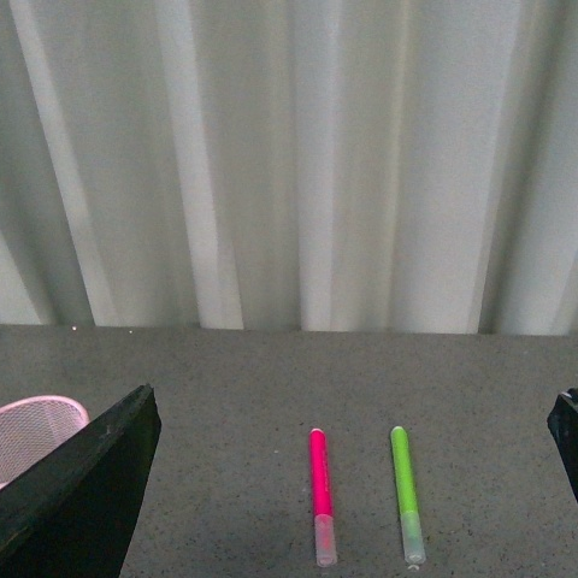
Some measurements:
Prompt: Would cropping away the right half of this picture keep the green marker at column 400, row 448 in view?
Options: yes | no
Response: no

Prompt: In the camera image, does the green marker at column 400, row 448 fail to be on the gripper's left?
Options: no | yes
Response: yes

